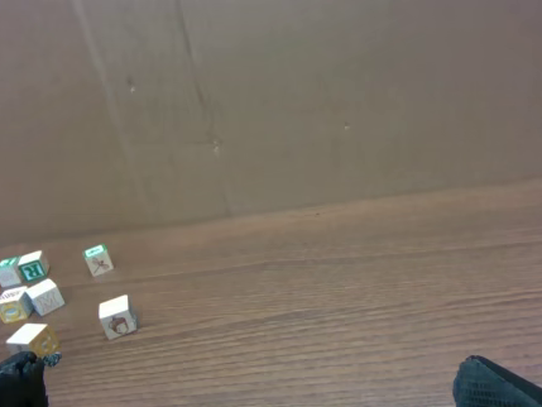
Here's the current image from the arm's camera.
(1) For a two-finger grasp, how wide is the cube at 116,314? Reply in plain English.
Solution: The cube at 116,314 is approximately 3.4 cm in width.
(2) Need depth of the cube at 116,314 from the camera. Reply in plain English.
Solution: The camera is separated from the cube at 116,314 by 41.7 cm.
